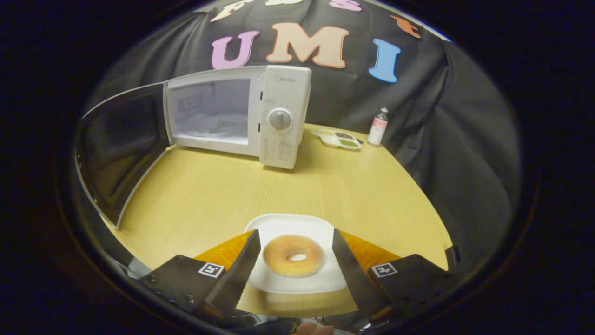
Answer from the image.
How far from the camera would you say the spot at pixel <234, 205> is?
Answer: About 239 mm from the camera.
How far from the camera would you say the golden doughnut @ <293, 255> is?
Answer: About 162 mm from the camera.
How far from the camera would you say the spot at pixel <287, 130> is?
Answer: About 279 mm from the camera.
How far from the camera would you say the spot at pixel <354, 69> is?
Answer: About 489 mm from the camera.
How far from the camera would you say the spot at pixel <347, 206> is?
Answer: About 273 mm from the camera.
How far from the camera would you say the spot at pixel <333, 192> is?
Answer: About 304 mm from the camera.
